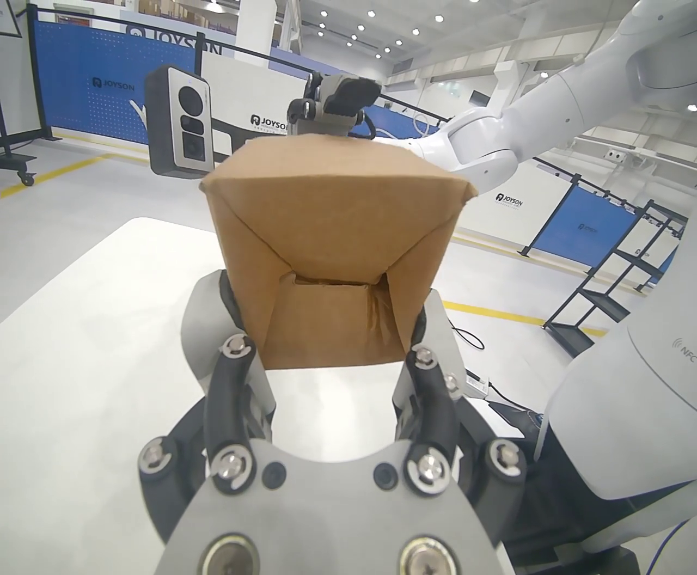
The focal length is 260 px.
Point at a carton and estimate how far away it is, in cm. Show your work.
Pixel: (331, 218)
Opposite edges: (223, 255), (447, 244)
Apparent size = sqrt((447 - 223)^2 + (255 - 244)^2) = 224 px
Real size ≈ 7.3 cm
Depth = focal length * real size / apparent size = 260 * 7.3 / 224 = 8.5 cm
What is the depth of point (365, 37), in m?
4.994
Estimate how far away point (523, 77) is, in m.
4.231
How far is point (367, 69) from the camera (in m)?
5.382
